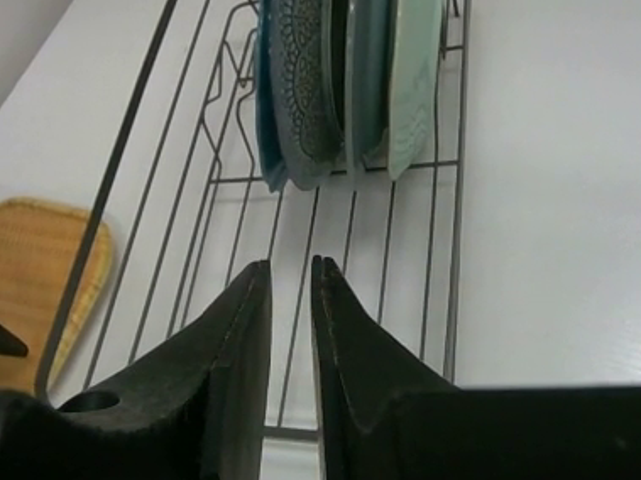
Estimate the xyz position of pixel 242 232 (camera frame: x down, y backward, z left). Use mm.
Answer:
(-7, -536, 62)

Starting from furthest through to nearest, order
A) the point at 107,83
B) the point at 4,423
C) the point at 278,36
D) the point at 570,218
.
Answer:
the point at 107,83, the point at 570,218, the point at 278,36, the point at 4,423

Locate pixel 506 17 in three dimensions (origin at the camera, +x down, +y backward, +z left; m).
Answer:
(-0.184, -0.541, -0.154)

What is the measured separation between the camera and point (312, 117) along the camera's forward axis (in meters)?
0.389

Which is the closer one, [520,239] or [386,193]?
[520,239]

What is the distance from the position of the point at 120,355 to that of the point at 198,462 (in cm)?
48.7

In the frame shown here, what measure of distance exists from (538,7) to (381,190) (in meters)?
0.204

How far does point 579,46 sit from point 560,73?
2.8 centimetres

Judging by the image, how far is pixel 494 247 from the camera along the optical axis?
0.452 m

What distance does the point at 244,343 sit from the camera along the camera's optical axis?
10.0 cm

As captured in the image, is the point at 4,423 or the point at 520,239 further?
the point at 520,239

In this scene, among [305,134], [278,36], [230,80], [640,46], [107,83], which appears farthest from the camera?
[107,83]

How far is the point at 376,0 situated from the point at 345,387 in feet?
0.972

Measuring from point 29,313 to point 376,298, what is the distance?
0.306 m

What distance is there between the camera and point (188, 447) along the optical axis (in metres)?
0.064

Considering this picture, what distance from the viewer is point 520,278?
1.430ft

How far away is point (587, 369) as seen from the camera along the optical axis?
39.7cm

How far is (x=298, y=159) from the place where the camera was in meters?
0.399

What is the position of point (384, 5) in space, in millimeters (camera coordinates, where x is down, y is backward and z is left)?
(-124, -346, -34)

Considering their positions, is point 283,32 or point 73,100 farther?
point 73,100

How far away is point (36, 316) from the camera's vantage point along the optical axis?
0.567 meters

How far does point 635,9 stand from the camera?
1.635 feet

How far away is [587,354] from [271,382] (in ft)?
0.667
